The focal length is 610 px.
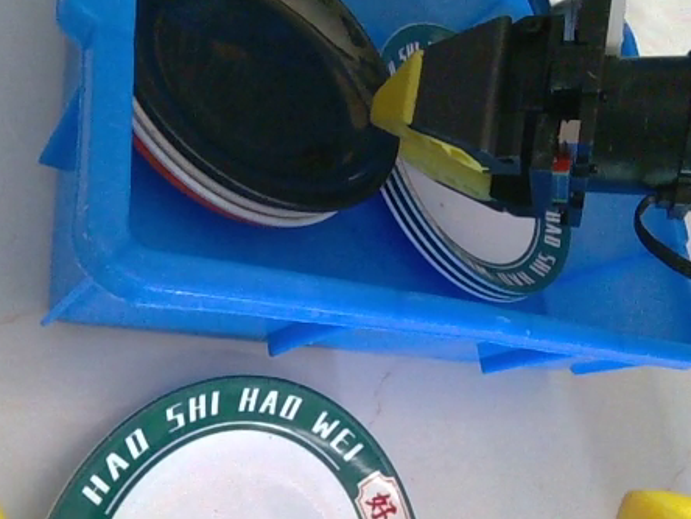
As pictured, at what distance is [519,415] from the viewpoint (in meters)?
0.391

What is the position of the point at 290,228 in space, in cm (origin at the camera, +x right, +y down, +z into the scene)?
(-2.8, -1.6, 31.2)

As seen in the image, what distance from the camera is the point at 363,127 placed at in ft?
1.024

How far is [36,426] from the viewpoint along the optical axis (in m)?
0.210

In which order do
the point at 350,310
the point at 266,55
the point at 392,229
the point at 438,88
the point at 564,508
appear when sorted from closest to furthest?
the point at 350,310, the point at 438,88, the point at 266,55, the point at 392,229, the point at 564,508

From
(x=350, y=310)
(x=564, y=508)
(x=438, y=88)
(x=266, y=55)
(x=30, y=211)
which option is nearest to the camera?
(x=350, y=310)

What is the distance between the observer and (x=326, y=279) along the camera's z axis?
0.193m

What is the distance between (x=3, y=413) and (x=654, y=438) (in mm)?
474

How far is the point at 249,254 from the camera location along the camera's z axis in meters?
0.292

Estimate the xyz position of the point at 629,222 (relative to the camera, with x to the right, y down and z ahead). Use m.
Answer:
(0.183, -0.024, 0.410)

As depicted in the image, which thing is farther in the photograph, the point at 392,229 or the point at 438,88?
the point at 392,229

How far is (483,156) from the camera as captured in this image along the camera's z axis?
0.254 m

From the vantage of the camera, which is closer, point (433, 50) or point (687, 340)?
point (433, 50)

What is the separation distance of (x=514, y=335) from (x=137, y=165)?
0.574 ft

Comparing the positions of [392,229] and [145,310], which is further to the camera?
[392,229]

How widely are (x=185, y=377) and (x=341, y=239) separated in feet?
0.393

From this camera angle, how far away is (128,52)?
0.567 ft

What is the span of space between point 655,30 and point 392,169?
1.574 feet

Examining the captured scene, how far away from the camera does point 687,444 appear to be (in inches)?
20.61

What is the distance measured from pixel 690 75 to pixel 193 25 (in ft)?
0.658

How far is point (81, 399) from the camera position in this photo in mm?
223

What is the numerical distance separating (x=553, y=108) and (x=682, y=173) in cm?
5.7

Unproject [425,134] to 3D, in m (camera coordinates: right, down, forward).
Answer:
(0.034, -0.053, 0.267)
